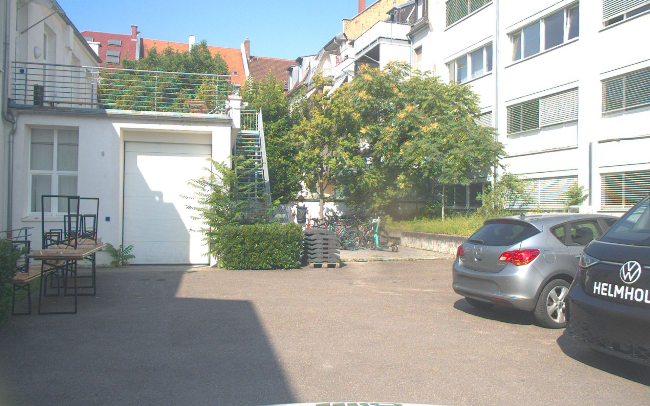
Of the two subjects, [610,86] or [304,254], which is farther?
[610,86]

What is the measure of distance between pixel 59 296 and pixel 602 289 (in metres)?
7.96

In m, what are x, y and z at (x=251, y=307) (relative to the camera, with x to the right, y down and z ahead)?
(-1.22, 1.57, 8.36)

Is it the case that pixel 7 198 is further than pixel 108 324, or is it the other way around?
pixel 7 198

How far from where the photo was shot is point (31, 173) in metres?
14.7

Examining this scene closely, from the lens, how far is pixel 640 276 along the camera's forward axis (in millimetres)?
5023

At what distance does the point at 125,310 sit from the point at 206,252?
814 centimetres

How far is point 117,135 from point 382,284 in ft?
27.4

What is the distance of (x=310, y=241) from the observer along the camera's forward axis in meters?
14.5

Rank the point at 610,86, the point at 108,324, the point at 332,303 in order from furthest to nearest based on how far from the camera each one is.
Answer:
the point at 610,86
the point at 332,303
the point at 108,324

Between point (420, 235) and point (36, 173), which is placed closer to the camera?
point (36, 173)

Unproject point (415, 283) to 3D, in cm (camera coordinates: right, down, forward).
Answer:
(180, 168, 1147)

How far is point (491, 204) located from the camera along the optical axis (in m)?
20.8

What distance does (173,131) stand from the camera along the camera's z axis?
1547cm

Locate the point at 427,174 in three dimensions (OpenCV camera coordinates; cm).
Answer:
(431, -109, 2426)

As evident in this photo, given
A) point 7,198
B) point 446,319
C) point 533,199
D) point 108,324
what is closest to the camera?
point 108,324

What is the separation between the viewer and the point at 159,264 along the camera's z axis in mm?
15694

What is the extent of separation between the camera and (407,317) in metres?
7.74

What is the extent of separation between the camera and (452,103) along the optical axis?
24.4 m

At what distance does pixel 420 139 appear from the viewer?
21834 mm

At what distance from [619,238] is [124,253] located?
1292 cm

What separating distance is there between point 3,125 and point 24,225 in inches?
98.9

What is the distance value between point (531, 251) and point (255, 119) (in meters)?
21.1
